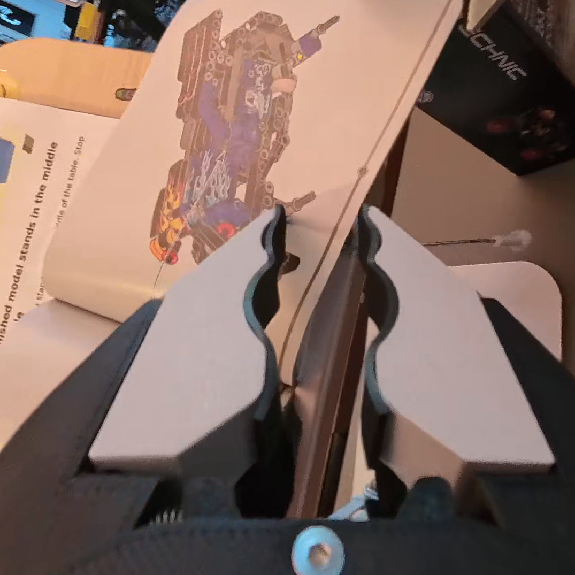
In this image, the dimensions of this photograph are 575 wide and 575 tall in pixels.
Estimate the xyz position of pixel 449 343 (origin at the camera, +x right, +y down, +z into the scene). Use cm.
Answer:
(3.1, 1.0, 8.1)

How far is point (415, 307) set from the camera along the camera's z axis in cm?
9.0

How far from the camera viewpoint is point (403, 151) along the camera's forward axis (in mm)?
399

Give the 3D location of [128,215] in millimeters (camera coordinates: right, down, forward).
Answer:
(-64, -31, 181)

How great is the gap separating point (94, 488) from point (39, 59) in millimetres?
248

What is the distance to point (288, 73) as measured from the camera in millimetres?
157

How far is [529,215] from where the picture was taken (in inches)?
11.32

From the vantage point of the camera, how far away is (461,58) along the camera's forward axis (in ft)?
0.628

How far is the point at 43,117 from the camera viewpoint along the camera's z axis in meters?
0.223

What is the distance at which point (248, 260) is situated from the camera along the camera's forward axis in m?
0.107

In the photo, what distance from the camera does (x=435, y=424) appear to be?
6.8 cm

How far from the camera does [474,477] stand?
2.43 inches

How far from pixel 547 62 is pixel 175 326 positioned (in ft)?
0.693

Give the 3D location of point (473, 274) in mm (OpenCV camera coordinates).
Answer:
(142, -12, 314)
